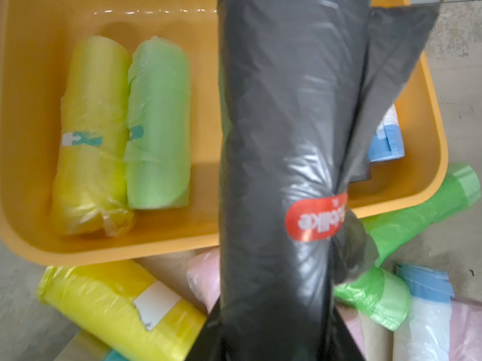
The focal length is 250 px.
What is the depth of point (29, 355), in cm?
19.7
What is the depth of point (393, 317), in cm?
21.3
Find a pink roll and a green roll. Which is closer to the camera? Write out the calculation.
Pink roll: at (474, 317), depth ≈ 22.1 cm
Green roll: at (158, 150), depth ≈ 19.5 cm
Compare the depths: 19.5 < 22.1
Closer to the camera: green roll
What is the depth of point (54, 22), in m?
0.22
